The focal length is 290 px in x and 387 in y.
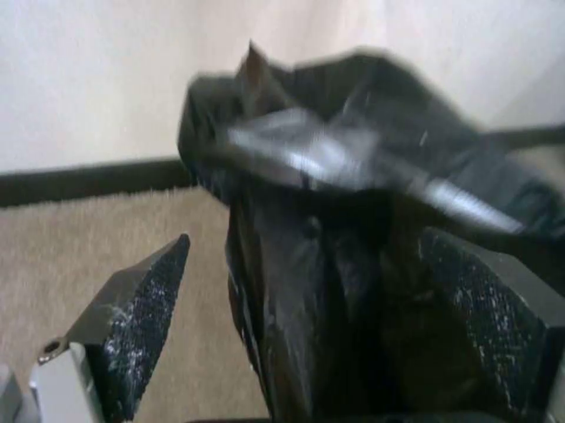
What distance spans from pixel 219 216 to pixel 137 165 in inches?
6.07

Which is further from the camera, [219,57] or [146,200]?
[146,200]

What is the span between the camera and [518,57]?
22.99 inches

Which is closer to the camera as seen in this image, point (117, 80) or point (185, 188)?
point (117, 80)

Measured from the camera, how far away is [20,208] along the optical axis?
0.470 m

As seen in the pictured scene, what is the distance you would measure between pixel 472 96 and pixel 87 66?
0.718 m

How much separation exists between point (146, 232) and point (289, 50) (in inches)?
12.76

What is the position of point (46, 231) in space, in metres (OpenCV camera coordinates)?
(-0.379, 0.020, 0.460)

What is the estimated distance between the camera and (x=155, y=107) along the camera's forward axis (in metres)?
0.445

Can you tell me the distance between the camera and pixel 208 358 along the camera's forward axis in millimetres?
410

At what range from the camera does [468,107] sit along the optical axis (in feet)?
2.112

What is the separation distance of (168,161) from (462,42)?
0.555 metres

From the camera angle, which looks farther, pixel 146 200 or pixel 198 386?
pixel 146 200

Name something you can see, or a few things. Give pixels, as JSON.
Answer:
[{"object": "bag", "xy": [329, 282]}]

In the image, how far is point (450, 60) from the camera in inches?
21.28

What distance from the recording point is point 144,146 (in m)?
0.483

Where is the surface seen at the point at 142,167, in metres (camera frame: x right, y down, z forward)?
(-0.242, -0.061, 0.498)

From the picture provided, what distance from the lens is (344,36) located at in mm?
453
